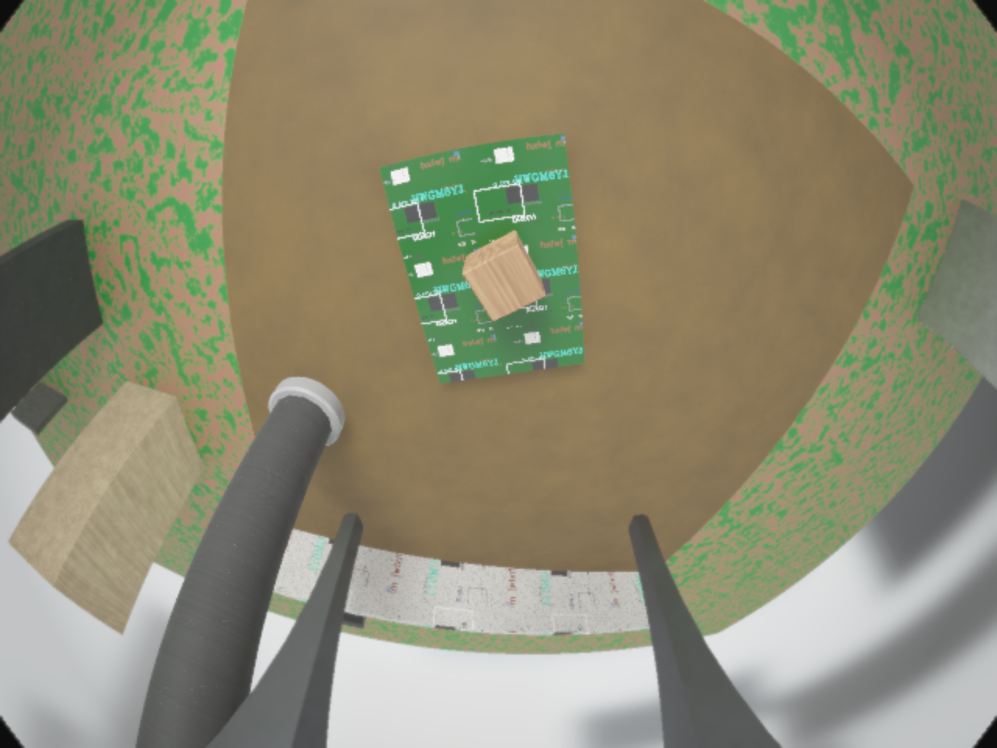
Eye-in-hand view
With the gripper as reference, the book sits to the left.
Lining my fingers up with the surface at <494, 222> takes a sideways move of 0.2 cm to the left.
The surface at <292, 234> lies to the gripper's left.
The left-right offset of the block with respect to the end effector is 0.5 cm to the right.
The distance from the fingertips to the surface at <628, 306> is 26.8 cm.
